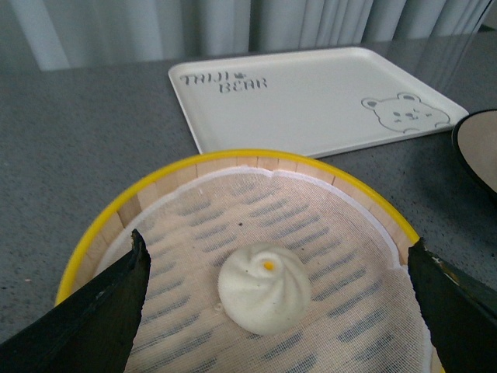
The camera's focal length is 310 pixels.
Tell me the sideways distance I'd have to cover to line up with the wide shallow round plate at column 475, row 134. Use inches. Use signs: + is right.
+9.5
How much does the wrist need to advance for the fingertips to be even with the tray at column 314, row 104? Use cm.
37.4
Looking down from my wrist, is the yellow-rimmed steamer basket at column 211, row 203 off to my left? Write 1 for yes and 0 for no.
1
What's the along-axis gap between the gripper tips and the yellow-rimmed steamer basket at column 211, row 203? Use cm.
14.1
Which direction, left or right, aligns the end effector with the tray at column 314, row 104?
right
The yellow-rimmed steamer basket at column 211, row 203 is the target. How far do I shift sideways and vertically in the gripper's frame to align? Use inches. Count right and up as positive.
-1.5, -2.7
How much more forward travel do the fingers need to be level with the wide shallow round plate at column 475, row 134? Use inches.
9.7
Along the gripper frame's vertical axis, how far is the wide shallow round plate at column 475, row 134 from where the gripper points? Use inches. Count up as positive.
-1.8
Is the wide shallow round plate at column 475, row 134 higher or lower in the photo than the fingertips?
higher
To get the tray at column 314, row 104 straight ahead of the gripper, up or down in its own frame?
down
